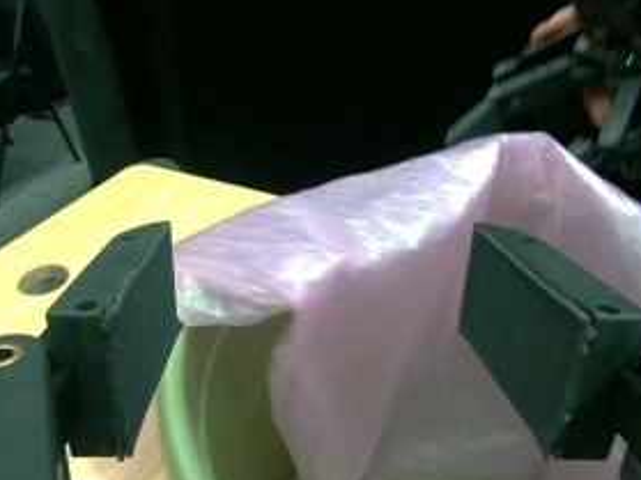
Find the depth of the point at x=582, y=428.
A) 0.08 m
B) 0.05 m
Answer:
A
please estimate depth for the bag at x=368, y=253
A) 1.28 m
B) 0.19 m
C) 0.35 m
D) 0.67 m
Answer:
B
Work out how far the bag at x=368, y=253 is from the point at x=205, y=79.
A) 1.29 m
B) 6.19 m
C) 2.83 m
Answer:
A
